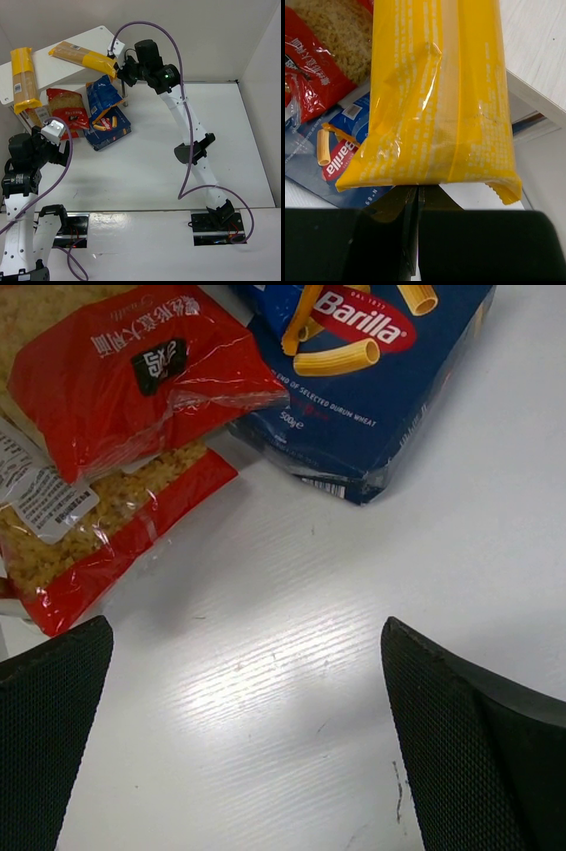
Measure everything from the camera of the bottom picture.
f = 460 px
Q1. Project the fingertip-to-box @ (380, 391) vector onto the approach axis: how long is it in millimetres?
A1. 216 mm.

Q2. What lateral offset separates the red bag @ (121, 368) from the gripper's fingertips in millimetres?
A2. 77 mm to the left.

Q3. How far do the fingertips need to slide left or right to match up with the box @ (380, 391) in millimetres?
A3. 86 mm to the right.

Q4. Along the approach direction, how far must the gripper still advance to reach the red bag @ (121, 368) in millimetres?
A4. 177 mm.

